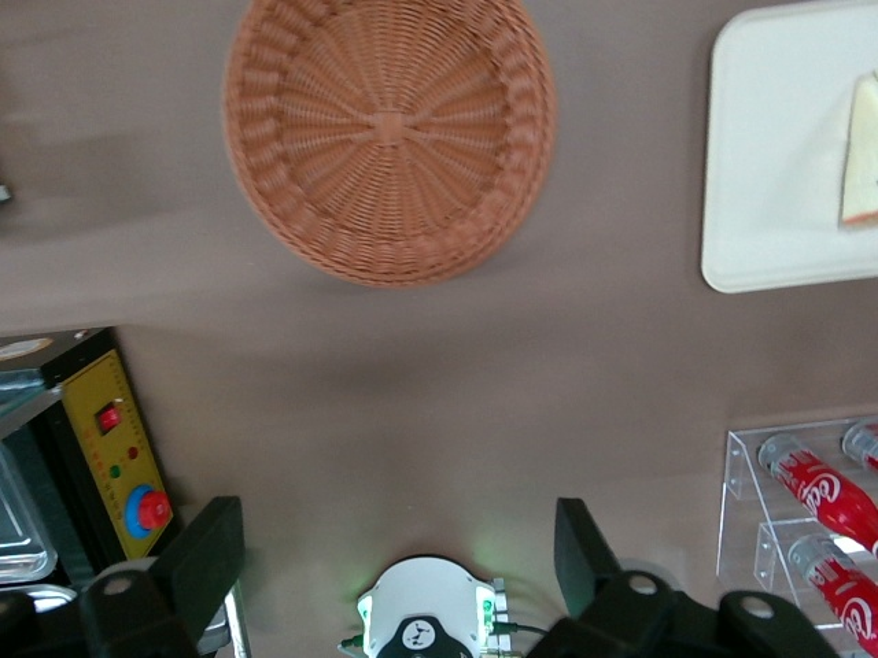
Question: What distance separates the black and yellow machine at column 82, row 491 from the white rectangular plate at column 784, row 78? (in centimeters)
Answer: 78.1 centimetres

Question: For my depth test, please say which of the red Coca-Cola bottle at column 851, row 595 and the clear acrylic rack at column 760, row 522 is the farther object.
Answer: the clear acrylic rack

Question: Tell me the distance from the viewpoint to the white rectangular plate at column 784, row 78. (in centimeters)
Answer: 50.3 centimetres

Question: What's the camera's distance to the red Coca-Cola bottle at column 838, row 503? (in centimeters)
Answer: 53.5 centimetres

